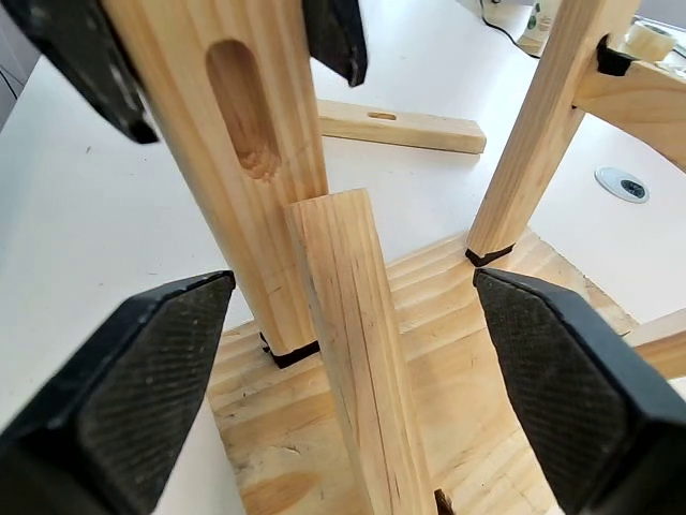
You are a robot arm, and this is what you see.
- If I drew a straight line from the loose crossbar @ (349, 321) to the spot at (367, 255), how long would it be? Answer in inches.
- about 0.8 in
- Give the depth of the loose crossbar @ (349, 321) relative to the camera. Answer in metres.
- about 0.102 m
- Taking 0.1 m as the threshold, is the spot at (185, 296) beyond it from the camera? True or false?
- false
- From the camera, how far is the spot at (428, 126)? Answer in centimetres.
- about 32.7 cm
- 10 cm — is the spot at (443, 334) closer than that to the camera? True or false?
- false
